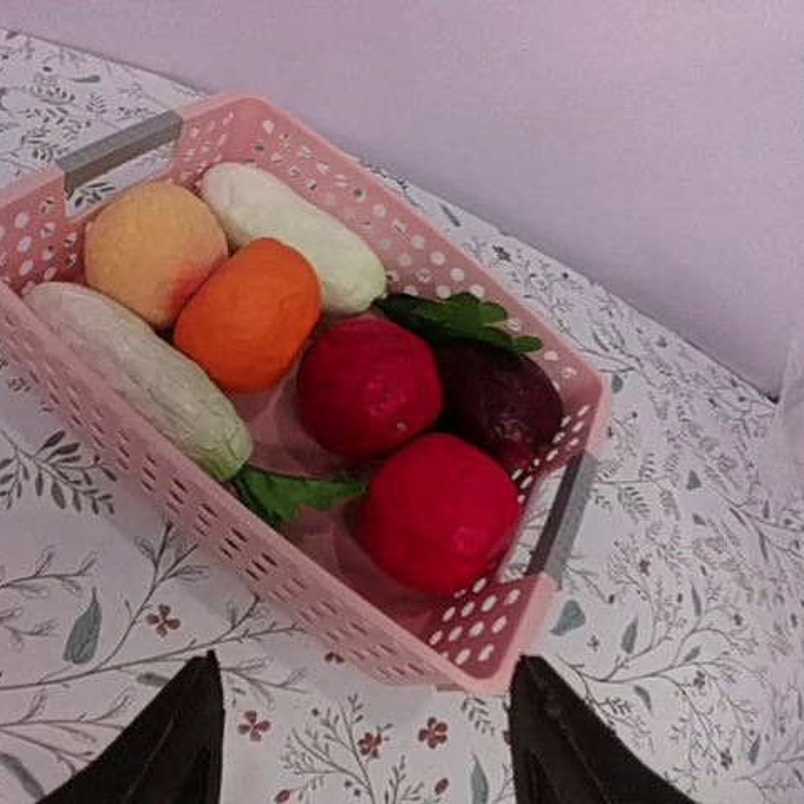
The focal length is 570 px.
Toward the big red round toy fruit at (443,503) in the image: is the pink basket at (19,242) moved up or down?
down
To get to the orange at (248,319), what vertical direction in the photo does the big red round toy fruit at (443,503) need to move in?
up
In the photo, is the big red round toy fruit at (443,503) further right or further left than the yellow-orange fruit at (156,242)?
right
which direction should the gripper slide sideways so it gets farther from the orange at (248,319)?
right
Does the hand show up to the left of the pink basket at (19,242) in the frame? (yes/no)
no
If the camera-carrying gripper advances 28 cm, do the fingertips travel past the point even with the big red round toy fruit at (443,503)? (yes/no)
yes
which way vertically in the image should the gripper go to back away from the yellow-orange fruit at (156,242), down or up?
down
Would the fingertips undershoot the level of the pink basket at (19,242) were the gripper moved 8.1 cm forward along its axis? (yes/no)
yes
